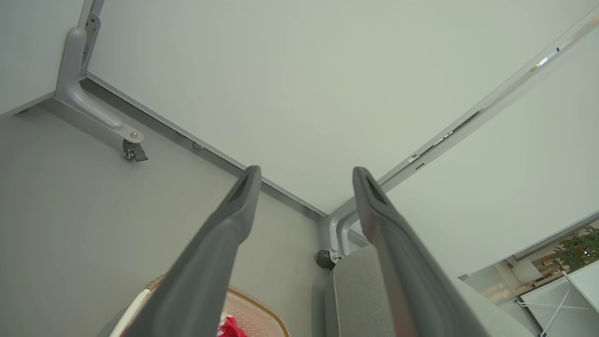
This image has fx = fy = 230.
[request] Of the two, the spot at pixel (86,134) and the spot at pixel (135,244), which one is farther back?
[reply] The spot at pixel (86,134).
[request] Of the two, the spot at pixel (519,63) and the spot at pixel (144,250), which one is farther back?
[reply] The spot at pixel (519,63).
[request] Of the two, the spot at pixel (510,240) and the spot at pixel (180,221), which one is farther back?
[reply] The spot at pixel (510,240).
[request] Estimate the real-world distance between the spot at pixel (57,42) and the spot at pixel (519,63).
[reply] 111.5 centimetres
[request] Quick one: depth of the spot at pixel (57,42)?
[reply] The depth is 41.8 centimetres.
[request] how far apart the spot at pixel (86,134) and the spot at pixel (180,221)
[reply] 33.4 centimetres or so.
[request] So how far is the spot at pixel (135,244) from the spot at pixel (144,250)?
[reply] Roughly 2.3 centimetres in a straight line.
